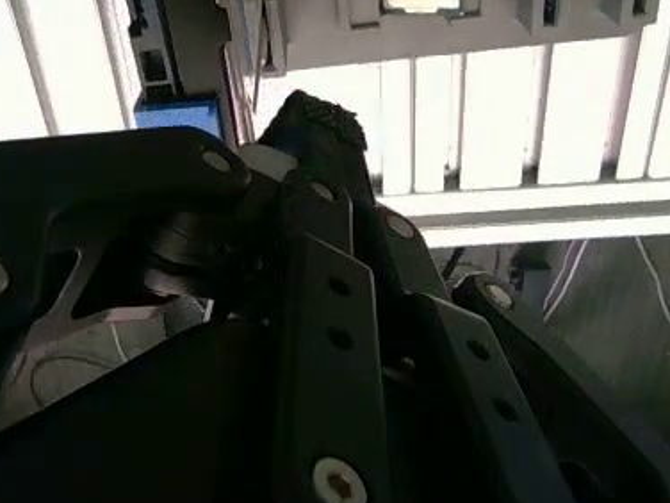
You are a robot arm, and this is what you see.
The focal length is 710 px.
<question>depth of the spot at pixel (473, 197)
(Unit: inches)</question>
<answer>15.0 inches</answer>
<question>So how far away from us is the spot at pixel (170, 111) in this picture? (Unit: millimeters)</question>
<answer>167 millimeters</answer>
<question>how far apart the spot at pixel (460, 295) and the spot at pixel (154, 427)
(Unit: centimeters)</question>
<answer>6.9 centimeters</answer>
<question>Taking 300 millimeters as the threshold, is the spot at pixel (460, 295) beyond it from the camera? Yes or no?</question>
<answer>no</answer>
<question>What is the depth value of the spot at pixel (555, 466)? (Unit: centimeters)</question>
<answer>8.4 centimeters</answer>
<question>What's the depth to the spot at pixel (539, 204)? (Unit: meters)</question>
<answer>0.384 meters</answer>
